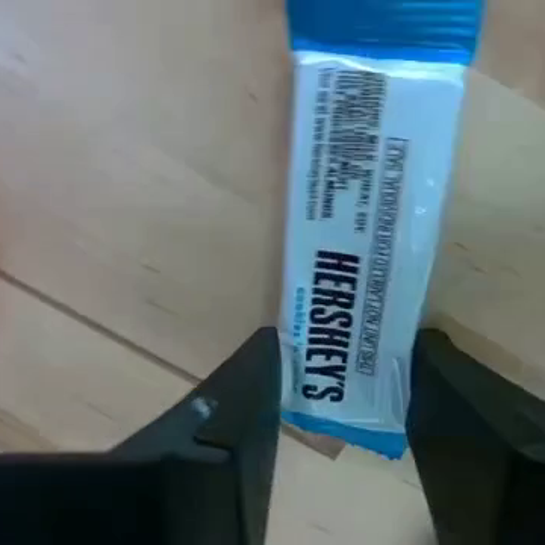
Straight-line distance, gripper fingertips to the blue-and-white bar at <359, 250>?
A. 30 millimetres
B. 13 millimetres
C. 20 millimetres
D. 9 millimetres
A. 30 millimetres
